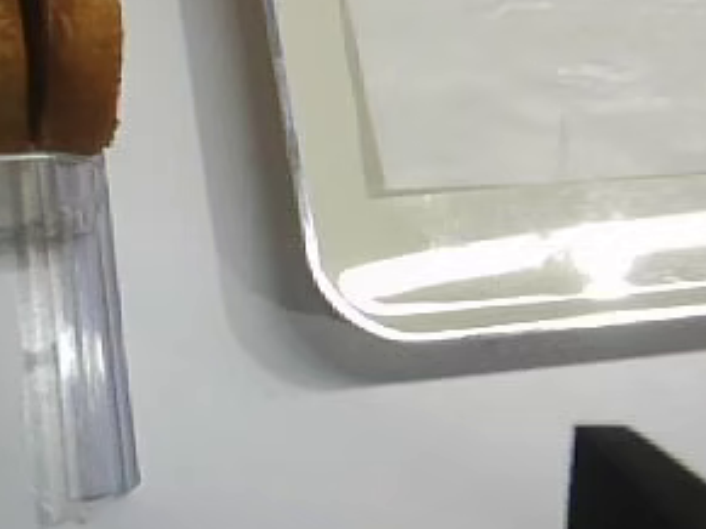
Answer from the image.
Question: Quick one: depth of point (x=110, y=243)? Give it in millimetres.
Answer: 340

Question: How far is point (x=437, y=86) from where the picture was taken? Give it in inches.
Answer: 15.1

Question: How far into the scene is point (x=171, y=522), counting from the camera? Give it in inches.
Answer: 12.7

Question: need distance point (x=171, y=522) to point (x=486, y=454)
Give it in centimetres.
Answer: 9.5

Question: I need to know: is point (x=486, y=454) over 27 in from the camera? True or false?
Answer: false

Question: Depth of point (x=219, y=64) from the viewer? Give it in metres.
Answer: 0.367

